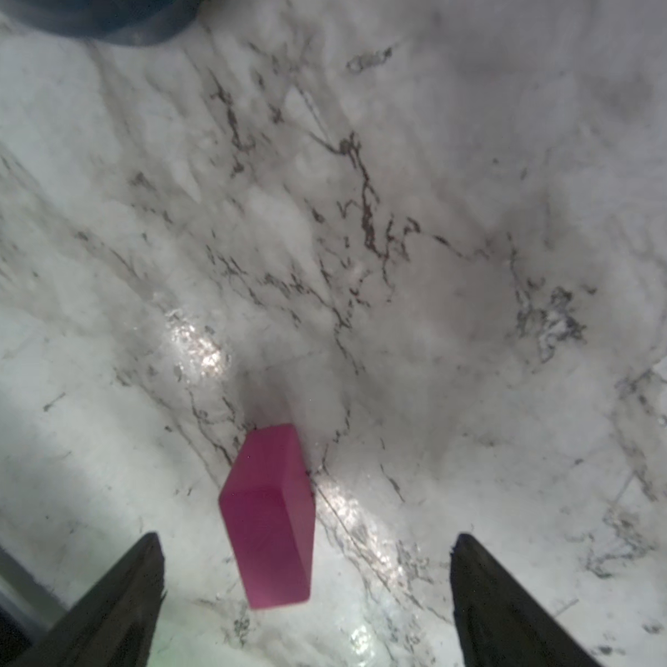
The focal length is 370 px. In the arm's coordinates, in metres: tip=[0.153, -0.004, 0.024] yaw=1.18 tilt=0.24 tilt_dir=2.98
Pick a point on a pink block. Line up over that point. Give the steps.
Pink block: pixel (264, 501)
Going straight down, the gripper lands at: (301, 557)
Offset right in the picture ≈ -0.008 m
Offset up in the picture ≈ 0.018 m
Picture right, in the arm's axes = (cos(yaw), sin(yaw)) = (cos(1.18), sin(1.18)) = (0.381, 0.925)
Picture up, in the arm's axes = (-sin(yaw), cos(yaw)) = (-0.925, 0.381)
Move = offset right * picture right + offset up * picture up = -0.008 * (0.381, 0.925) + 0.018 * (-0.925, 0.381) = (-0.020, -0.001) m
Goal = tip + move = (0.153, -0.004) + (-0.020, -0.001) = (0.133, -0.005) m
Distance to move = sqrt((-0.020)^2 + (-0.001)^2) = 0.02002 m
Lined up before moving (within 0.02 m)? 0.02002 >= 0.02, so no
